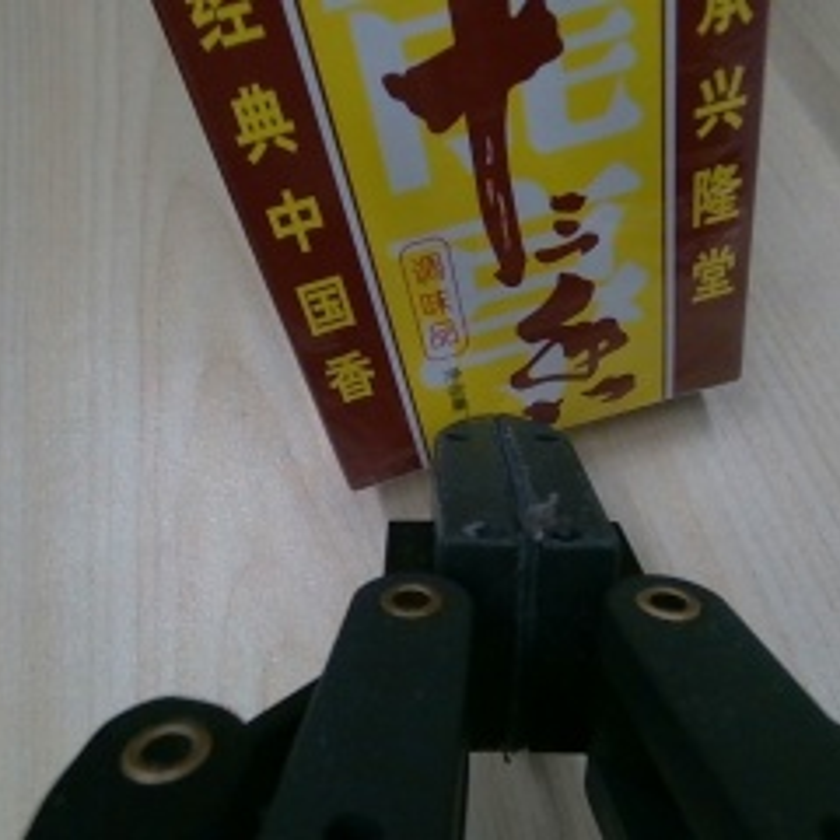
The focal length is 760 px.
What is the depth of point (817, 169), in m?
0.14
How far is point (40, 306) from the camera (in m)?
0.14
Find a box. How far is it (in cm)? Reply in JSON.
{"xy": [484, 152], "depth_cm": 8.5}
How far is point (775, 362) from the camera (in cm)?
12.0
